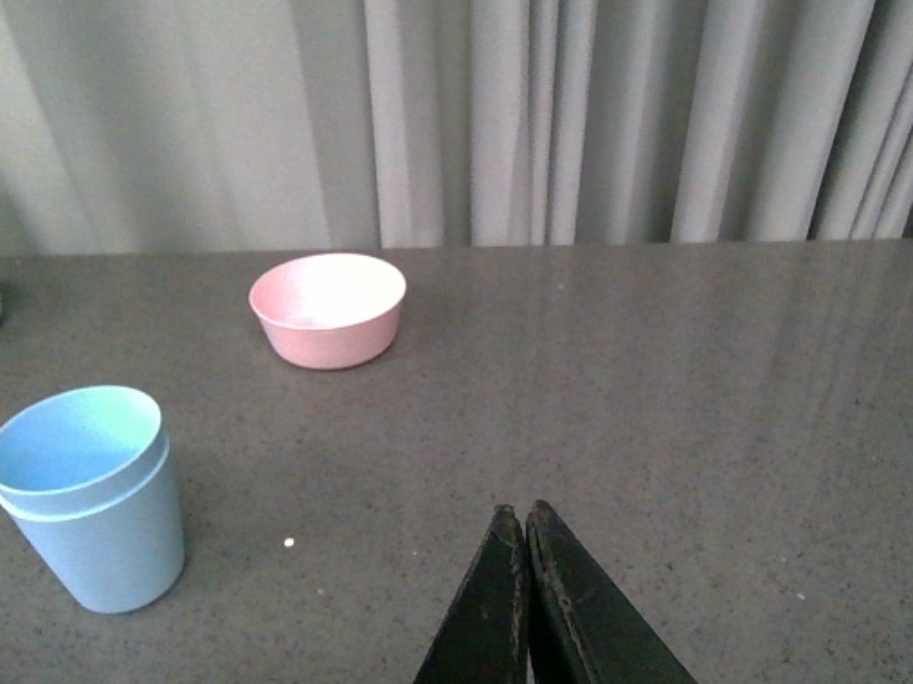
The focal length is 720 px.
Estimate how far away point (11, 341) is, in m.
0.581
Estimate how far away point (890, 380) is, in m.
0.530
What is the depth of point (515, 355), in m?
0.559
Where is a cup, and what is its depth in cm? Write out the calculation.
Pixel: (96, 450)
Edges: (50, 398), (152, 601)
Size in pixels = sqrt((152 - 50)^2 + (601 - 398)^2) = 227 px
Actual size: about 11.4 cm
Depth = focal length * actual size / size in pixels = 720 * 11.4 / 227 = 36.2 cm
